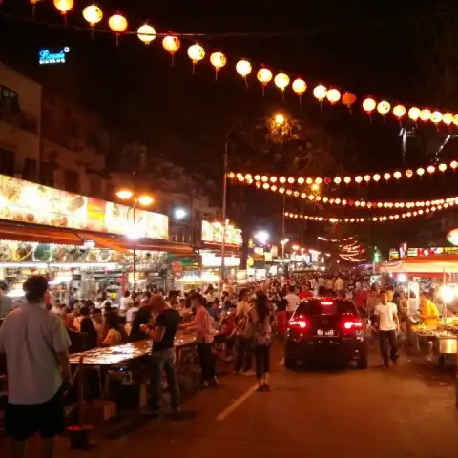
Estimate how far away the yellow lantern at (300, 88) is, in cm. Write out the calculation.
Edge pixels: (293, 80), (305, 91)
Physical size ≈ 33.5 cm
Size in the image = √((305 − 293)² + (91 − 80)²) = 16 px
Focal length ≈ 600 px
Depth = focal length × physical size ÷ size in the image = 600 × 33.5 ÷ 16 = 1256.2 cm
